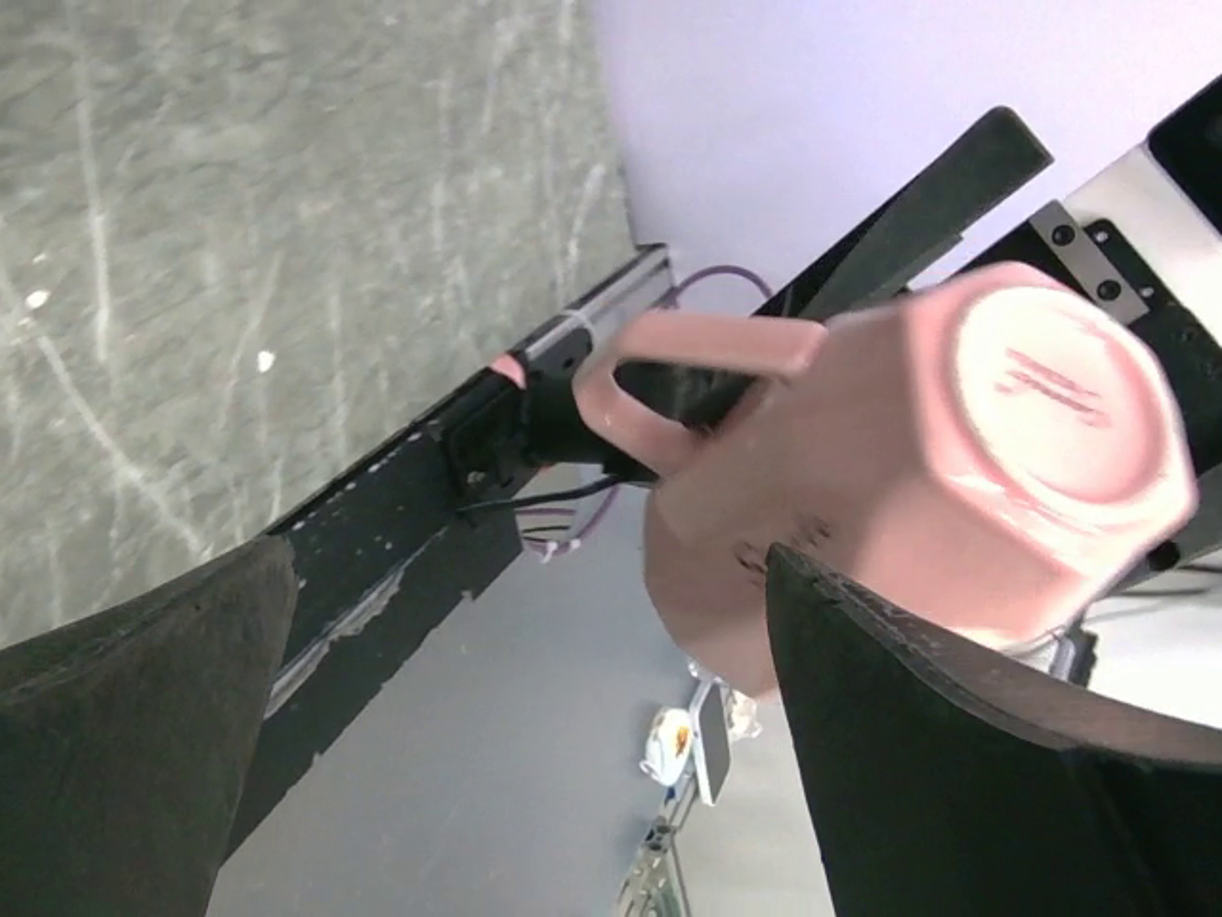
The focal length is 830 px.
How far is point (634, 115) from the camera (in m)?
0.746
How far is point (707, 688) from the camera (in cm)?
90.2
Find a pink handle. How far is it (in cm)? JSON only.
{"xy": [766, 348], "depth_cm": 17.1}
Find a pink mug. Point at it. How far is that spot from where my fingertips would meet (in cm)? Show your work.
Where the fingertips would meet: pixel (525, 560), depth ≈ 14.9 cm
Pink mug: pixel (946, 447), depth ≈ 13.9 cm
Ahead = object depth − fingertip depth = 13.9 − 14.9 = -1.0 cm
Right of the fingertips ≈ 7.2 cm
Down from the fingertips ≈ -2.0 cm
Straight-line distance = √(ahead² + right² + down²) = √((-1.0)² + 7.2² + (-2.0)²) = 7.5 cm
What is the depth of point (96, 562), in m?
0.329
